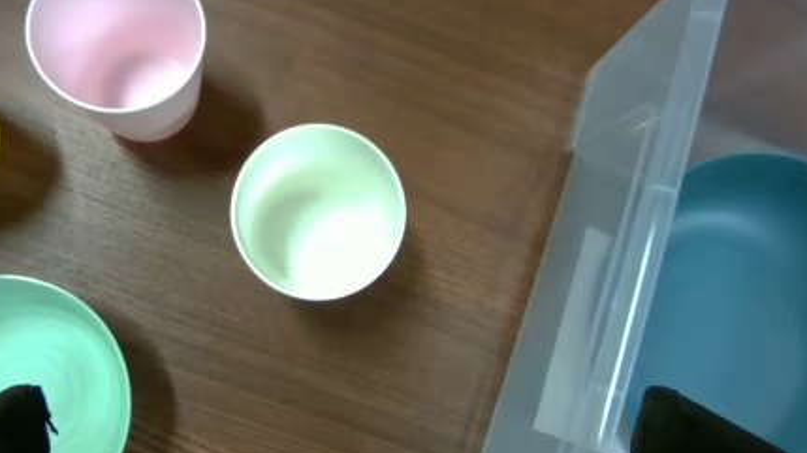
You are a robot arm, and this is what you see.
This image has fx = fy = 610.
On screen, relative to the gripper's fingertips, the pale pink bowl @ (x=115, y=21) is higher.
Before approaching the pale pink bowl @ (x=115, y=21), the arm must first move 11.9 cm left and 1.6 cm up.
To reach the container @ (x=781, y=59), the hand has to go right.
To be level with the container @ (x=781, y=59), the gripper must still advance 26.0 cm.
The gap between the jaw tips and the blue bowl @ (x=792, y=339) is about 38.1 cm.
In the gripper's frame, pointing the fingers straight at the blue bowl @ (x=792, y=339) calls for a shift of 26.8 cm right and 16.1 cm down.
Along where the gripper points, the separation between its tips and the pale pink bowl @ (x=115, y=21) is 25.6 cm.
